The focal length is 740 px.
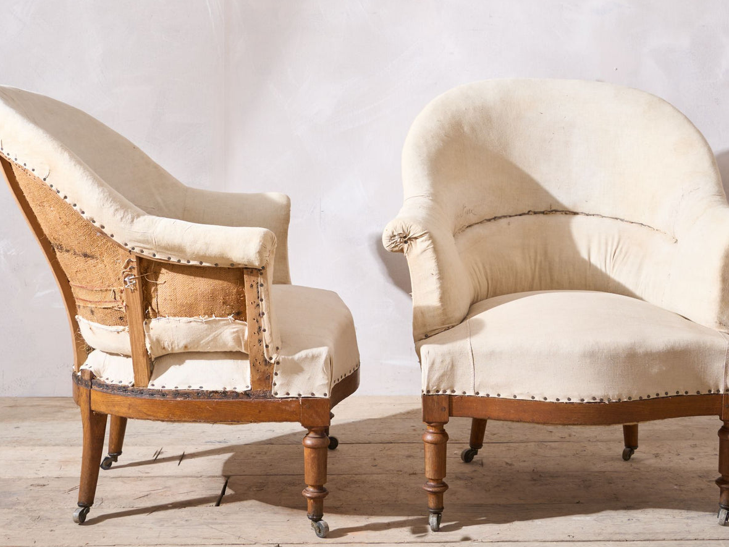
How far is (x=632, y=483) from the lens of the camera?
1.78m

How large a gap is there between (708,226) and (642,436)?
72 centimetres

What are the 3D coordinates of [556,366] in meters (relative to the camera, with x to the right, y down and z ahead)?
(0.38, 0.19, 1.46)

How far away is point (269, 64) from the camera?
7.97 feet

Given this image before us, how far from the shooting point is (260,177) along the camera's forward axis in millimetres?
2482

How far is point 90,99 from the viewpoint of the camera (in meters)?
2.43

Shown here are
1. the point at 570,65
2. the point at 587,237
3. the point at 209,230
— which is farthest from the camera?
the point at 570,65

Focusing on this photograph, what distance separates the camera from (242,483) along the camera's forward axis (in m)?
1.83

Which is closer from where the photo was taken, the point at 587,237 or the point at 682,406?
the point at 682,406

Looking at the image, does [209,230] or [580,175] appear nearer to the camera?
[209,230]

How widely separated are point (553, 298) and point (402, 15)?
118 centimetres

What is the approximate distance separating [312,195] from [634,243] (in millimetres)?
1073

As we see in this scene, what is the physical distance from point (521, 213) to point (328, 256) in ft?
2.50

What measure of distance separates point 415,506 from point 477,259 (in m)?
0.65

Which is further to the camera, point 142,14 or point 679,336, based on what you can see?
point 142,14

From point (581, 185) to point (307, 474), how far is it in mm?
1076

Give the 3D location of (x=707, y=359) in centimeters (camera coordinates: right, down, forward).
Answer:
(71, 18, 149)

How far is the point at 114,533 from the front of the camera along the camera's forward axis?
1590 mm

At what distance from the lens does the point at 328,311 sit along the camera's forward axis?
1741 mm

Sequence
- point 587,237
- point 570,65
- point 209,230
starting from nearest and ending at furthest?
point 209,230
point 587,237
point 570,65

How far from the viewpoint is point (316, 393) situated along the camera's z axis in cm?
149

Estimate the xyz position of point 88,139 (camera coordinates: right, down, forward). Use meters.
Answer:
(-0.66, -0.32, 1.79)

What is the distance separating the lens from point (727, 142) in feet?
7.81
